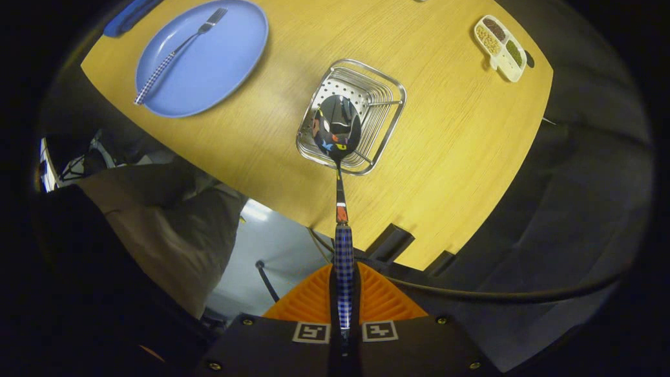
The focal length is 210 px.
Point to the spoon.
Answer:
(337, 127)

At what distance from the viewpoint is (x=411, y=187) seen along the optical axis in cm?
30.5

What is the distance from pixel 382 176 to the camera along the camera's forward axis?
0.958 ft

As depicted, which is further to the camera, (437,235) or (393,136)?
(437,235)

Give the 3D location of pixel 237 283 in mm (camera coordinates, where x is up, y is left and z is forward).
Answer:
(-648, 588, 1049)

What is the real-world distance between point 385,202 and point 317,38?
0.285 metres

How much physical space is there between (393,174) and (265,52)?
0.863ft

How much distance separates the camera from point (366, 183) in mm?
294

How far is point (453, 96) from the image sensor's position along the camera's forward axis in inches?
10.05

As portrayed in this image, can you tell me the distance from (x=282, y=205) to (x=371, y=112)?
186 mm

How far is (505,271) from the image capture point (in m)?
0.467

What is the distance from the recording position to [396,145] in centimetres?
27.7

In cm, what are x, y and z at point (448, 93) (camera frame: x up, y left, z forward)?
(16.3, -16.7, 25.3)

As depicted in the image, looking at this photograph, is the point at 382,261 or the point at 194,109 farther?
the point at 382,261

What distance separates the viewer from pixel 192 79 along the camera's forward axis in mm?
196

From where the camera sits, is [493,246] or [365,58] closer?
[365,58]

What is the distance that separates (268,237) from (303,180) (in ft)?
2.754

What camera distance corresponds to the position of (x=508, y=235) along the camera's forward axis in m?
0.491
